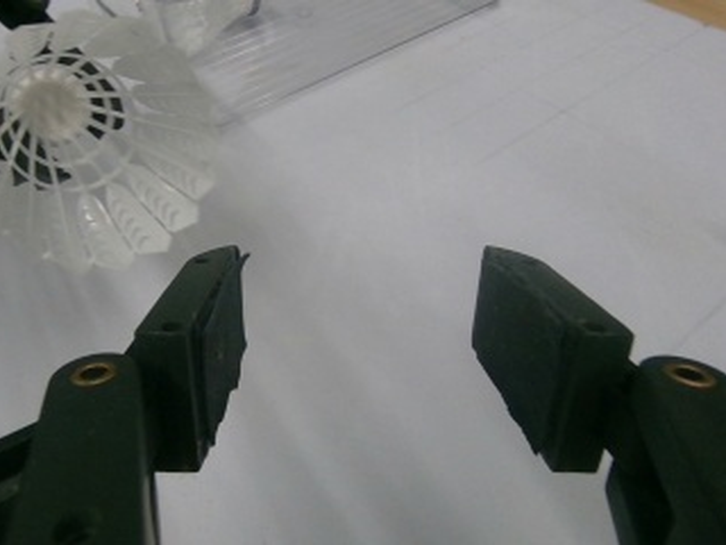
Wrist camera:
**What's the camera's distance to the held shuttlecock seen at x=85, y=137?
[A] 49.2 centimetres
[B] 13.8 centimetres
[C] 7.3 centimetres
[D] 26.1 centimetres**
[B] 13.8 centimetres

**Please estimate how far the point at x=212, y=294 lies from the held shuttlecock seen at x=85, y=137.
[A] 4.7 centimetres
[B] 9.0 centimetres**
[B] 9.0 centimetres

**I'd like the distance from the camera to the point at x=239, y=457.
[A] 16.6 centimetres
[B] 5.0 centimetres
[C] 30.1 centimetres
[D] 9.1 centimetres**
[A] 16.6 centimetres

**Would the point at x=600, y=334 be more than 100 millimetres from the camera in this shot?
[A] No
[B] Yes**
[A] No

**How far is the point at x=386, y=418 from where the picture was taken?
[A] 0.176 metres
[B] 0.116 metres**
[A] 0.176 metres

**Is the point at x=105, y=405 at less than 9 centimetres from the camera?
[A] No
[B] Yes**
[B] Yes

